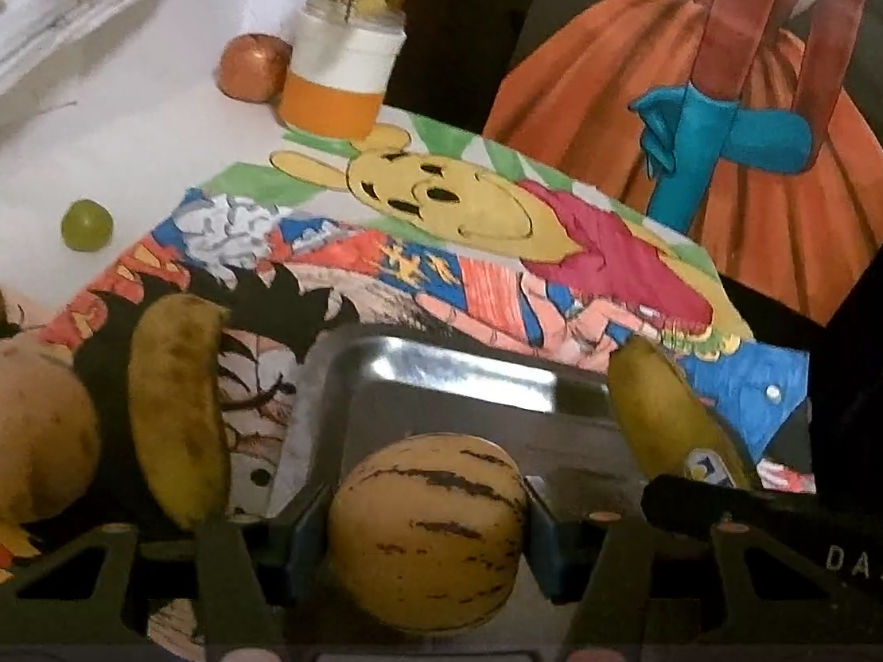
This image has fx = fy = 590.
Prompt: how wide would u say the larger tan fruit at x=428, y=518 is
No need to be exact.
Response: 0.04m

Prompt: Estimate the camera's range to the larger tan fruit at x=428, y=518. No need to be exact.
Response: 0.12m

